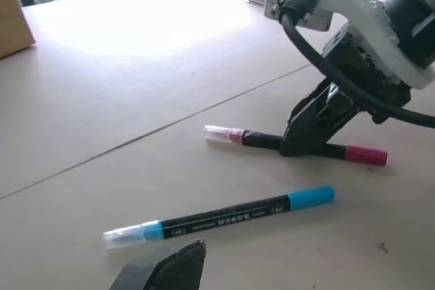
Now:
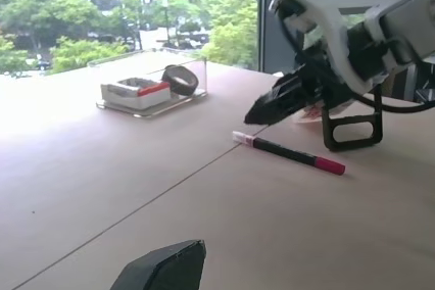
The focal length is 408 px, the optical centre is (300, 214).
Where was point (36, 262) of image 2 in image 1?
[191, 110]
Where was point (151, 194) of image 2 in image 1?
[281, 75]
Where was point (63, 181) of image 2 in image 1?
[212, 57]
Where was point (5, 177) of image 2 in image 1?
[168, 50]
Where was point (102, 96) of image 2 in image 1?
out of view
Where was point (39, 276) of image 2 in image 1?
[193, 119]
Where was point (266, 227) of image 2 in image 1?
hidden
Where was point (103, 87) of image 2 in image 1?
out of view
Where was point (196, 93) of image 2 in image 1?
out of view
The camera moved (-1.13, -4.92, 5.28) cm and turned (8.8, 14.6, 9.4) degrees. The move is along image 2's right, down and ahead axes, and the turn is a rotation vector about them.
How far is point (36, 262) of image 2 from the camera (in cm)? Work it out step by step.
Same point in image 1: (191, 110)
Lens distortion: too large to triangulate
Depth by eye ≈ 28.0 cm
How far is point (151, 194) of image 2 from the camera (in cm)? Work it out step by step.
Same point in image 1: (281, 75)
Lens distortion: small
Corrected for the turn = (281, 75) rotated by (-8.8, -14.6, -9.4) degrees = (158, 150)
Parallax in y = 150 - 194 = -44 px
Pixels from centre = 150 - 214 = -64 px
Depth = (focal length * move down - pixels from centre * move ahead) / parallax = (408 * (-4.92) - (-64) * 5.28) / (-44) = (-2007.36 - (-337.92)) / (-44) = -1669.44 / (-44) = 37.9 cm
